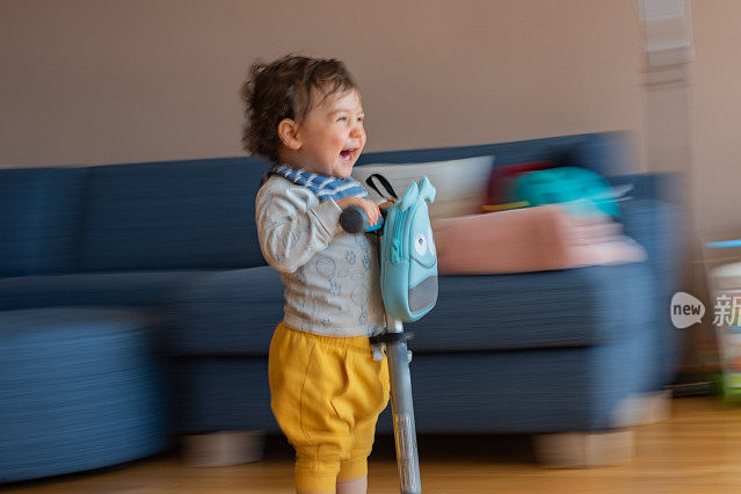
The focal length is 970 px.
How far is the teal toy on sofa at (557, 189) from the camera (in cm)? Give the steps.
Edge pixels: (509, 185), (618, 199)
True span ≈ 27.4 cm
Apparent span = √((618 − 509)² + (199 − 185)²) = 110 px
Depth = focal length × true span ÷ apparent span = 970 × 27.4 ÷ 110 = 241.6 cm
